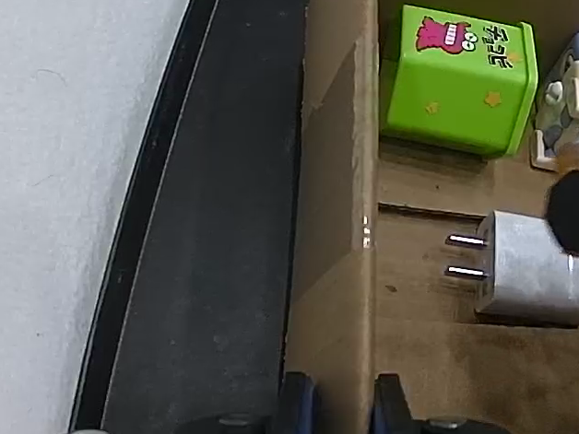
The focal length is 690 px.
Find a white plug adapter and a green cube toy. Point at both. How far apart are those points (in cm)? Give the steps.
White plug adapter: pixel (537, 271), depth ≈ 24.5 cm
Green cube toy: pixel (459, 76), depth ≈ 23.1 cm
Difference in the image plane ≈ 7.5 cm
Depth difference = 24.5 − 23.1 = 1.4 cm
Distance = √(difference in the image plane² + depth difference²) = √(7.5² + 1.4²) = 7.6 cm
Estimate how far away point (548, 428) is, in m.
0.235
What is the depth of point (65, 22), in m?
0.271
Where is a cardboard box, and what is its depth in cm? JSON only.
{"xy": [342, 201], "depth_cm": 16.0}
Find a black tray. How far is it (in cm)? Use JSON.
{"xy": [187, 201], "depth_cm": 25.2}
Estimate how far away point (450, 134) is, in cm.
24.5
